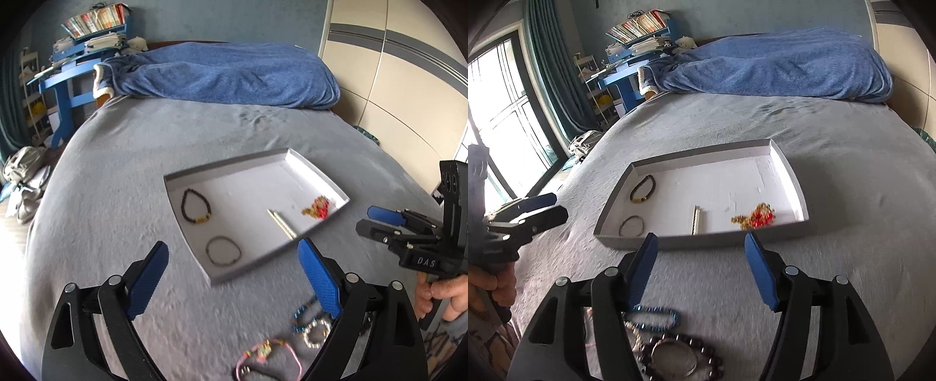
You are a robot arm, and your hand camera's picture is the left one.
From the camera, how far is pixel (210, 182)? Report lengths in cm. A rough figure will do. Looks like 33 centimetres.
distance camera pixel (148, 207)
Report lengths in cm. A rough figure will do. Looks like 27 centimetres.
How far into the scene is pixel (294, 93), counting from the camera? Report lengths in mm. Estimated at 816 millimetres.
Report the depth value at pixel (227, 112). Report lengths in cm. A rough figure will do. 65 centimetres from the camera.
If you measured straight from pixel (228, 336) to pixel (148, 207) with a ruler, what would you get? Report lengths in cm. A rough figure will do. Estimated: 22 centimetres.
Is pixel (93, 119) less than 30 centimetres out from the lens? No.
